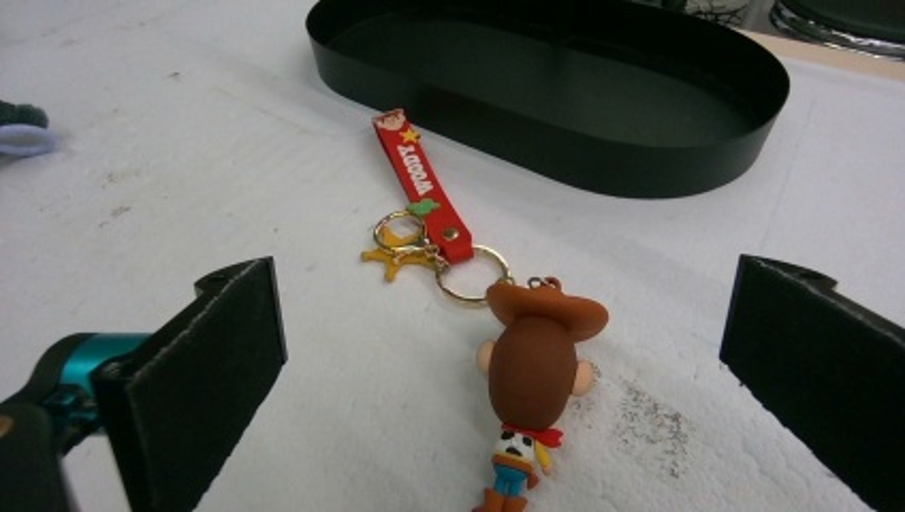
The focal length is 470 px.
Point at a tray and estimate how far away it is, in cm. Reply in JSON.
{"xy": [641, 171], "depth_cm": 20.7}
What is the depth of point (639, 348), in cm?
16.5
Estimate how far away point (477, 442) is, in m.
0.145
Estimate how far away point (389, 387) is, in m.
0.158
